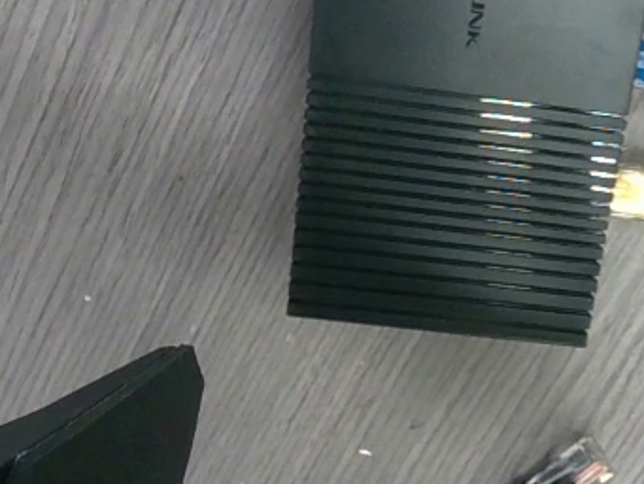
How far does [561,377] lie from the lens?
202 millimetres

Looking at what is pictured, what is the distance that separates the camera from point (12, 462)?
0.312 ft

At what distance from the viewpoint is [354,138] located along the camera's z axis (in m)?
0.164

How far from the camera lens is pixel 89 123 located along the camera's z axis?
7.72 inches

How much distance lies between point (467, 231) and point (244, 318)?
2.56 inches

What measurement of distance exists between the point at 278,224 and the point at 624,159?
84mm

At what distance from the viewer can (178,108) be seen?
0.194 metres

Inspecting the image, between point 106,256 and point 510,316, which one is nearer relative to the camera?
point 510,316

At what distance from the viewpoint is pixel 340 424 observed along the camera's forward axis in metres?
0.210

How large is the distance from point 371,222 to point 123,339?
0.076m

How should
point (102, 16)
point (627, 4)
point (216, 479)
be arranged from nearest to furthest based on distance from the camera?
point (627, 4)
point (102, 16)
point (216, 479)

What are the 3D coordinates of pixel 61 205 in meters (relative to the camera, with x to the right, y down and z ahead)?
(-0.059, -0.008, 0.202)

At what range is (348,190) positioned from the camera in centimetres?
16.7

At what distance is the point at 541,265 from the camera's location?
0.167 meters

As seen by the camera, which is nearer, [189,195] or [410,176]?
[410,176]

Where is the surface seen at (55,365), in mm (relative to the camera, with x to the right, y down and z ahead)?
(-64, 31, 212)

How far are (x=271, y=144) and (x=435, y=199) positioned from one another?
4.6 centimetres

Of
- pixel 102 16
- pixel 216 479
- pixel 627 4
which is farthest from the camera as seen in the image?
pixel 216 479

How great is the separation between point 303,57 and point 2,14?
6.6 cm

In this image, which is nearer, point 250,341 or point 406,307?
point 406,307

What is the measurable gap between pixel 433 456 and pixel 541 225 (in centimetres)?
7.6

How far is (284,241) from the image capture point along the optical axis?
0.653 feet

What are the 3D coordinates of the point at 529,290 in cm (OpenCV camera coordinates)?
(4.4, 1.0, 16.8)
